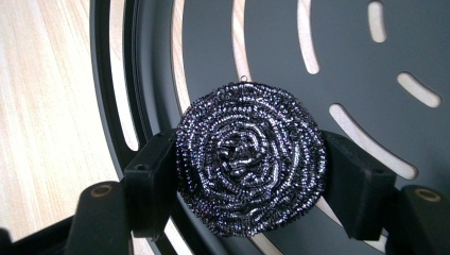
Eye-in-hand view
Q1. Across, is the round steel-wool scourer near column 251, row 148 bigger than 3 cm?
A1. Yes

